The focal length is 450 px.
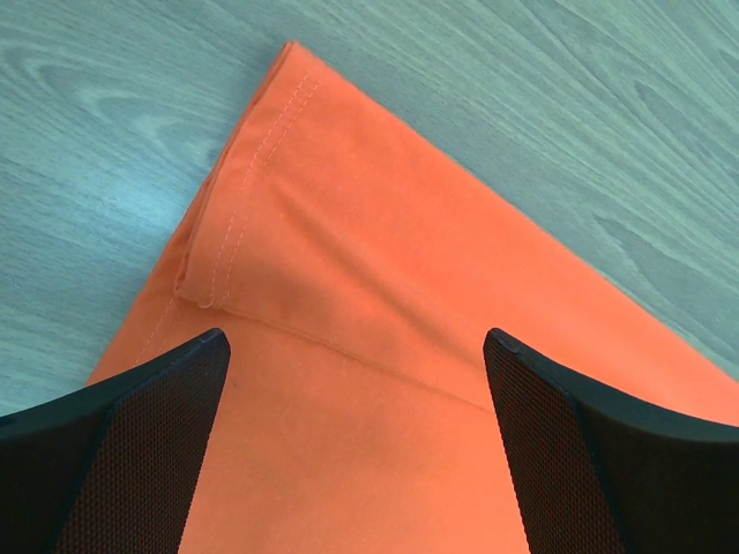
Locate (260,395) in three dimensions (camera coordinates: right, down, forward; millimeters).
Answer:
(-52, 52, 208)

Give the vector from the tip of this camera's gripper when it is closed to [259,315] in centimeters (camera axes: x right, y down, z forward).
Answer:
(-4.5, -0.4, 5.7)

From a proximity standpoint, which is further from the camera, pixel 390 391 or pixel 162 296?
pixel 390 391

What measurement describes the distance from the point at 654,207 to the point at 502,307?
14.0cm

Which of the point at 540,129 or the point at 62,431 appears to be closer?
the point at 62,431

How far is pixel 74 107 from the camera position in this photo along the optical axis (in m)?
0.177

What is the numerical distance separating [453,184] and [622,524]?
0.194 m

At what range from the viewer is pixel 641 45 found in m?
0.292

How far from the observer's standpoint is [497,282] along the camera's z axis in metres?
0.254

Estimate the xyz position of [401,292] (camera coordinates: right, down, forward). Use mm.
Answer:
(15, 5, 232)

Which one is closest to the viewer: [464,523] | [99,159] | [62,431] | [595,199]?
[62,431]

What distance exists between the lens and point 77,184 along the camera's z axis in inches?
7.02

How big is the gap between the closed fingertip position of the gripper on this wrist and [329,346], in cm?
7.2

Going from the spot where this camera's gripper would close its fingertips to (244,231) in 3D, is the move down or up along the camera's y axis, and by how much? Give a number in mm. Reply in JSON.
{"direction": "up", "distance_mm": 42}

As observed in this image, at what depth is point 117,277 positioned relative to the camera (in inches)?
7.27

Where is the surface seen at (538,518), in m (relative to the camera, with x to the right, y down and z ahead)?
(0.038, 0.054, 0.103)

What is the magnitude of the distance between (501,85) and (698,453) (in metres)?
0.241

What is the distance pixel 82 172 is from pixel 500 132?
0.674ft

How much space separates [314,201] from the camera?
213 mm

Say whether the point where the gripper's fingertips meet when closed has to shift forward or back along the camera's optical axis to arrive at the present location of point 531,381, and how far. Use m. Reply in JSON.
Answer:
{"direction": "back", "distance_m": 0.043}

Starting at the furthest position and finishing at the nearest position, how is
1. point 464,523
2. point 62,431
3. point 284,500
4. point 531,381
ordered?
point 464,523, point 284,500, point 531,381, point 62,431

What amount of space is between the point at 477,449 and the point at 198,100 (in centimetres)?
22.7

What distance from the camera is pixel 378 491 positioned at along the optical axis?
23.2 centimetres

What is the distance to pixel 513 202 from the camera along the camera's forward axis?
25.7 centimetres

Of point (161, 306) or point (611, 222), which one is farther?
point (611, 222)

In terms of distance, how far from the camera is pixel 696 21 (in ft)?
1.019

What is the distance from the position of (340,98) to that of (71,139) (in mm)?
113
